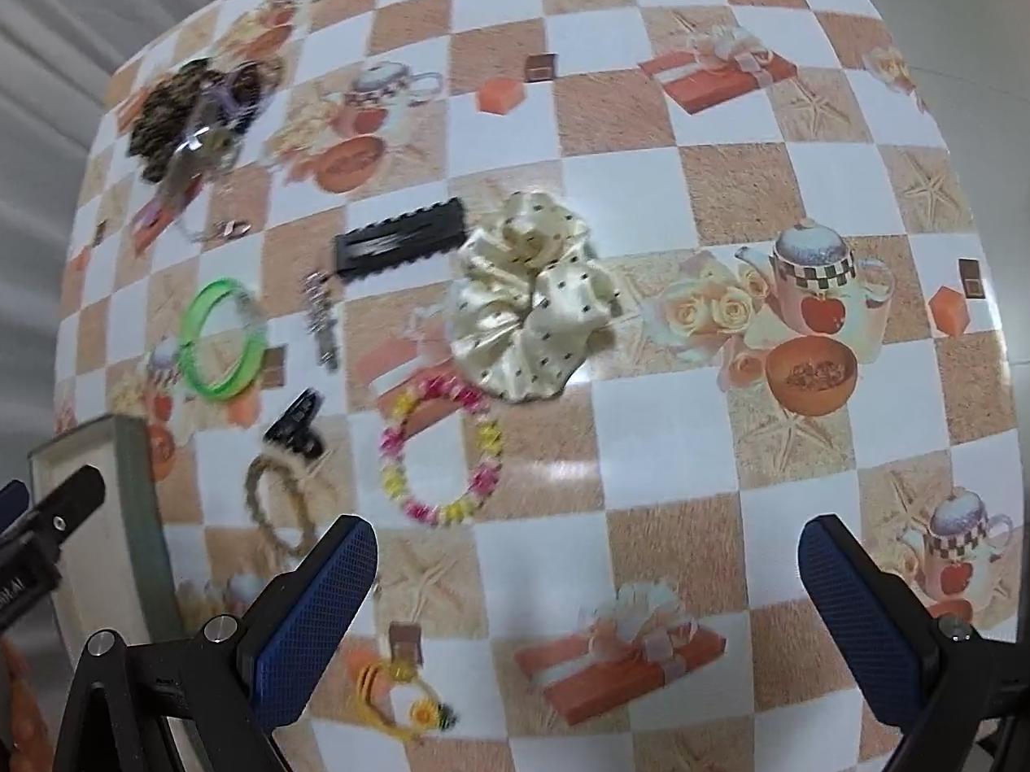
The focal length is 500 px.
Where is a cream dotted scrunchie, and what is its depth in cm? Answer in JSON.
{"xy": [510, 317], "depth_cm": 23.5}
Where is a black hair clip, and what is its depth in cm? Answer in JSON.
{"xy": [294, 434], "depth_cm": 23.7}
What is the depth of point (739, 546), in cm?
23.0
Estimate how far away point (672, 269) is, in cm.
25.2
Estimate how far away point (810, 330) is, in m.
0.243
